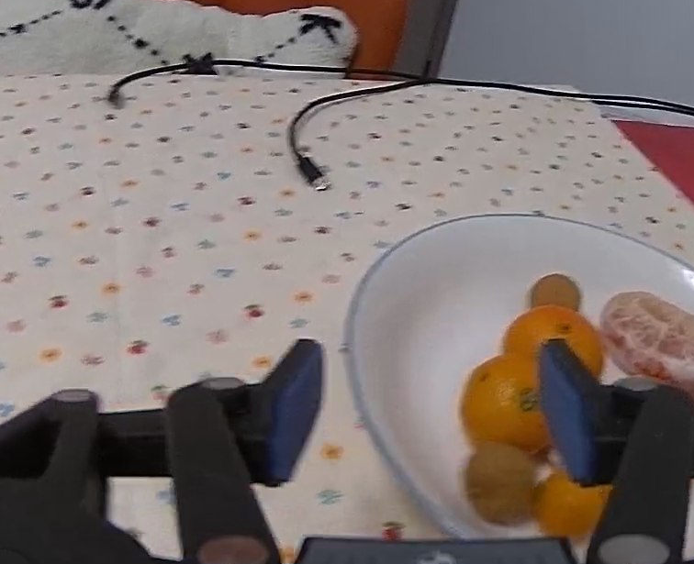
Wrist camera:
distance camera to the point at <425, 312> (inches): 11.3
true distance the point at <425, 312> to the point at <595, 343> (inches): 2.8
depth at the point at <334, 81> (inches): 20.2
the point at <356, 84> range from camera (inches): 20.2
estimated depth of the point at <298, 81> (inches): 19.7
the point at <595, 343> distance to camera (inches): 10.3
